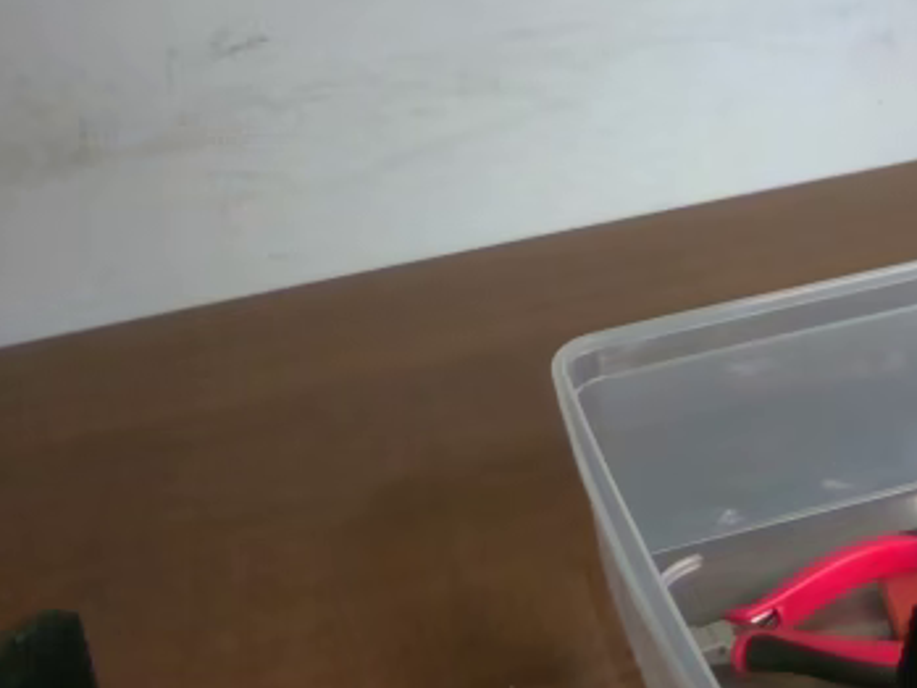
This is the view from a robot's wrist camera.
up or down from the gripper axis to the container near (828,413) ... down
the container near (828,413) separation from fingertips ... 257 mm
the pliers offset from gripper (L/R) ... right 81 mm
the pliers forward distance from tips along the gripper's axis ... 133 mm
